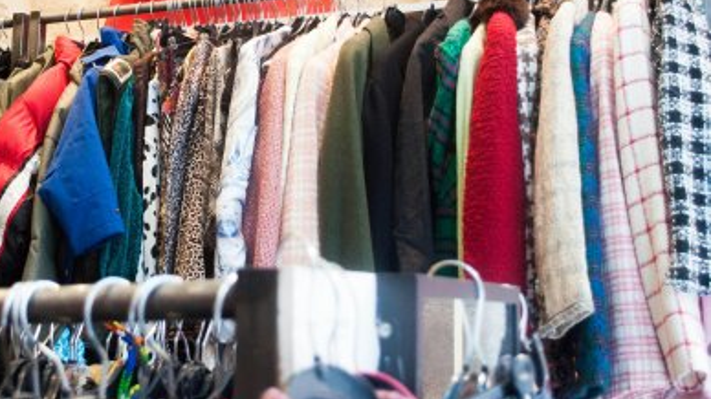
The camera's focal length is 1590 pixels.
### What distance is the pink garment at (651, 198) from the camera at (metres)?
2.7 m

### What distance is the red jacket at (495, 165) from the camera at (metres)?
2.7 m

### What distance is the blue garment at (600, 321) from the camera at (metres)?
2.6 m

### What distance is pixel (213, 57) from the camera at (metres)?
3.2 m

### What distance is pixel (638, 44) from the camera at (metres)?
2.8 m

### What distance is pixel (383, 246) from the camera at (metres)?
2.8 m

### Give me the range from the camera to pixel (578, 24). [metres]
2.9 m

